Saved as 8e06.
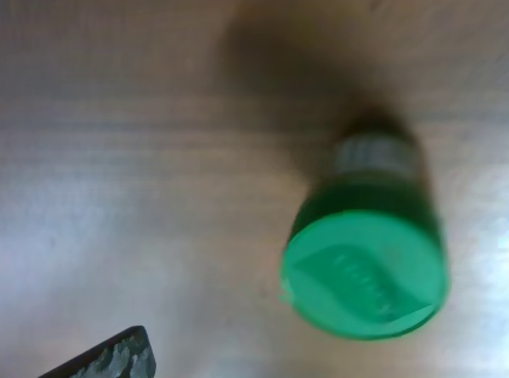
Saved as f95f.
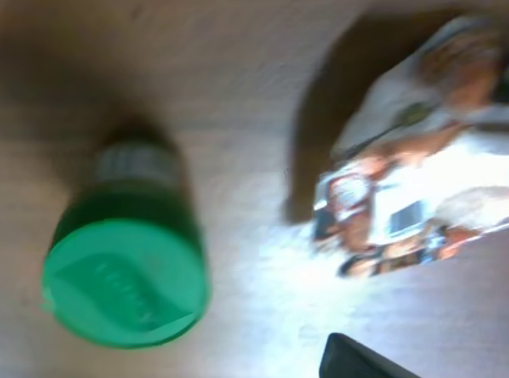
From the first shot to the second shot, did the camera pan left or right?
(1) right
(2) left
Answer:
1
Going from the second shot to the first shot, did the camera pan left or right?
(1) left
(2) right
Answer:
1
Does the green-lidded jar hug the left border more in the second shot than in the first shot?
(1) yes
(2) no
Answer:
1
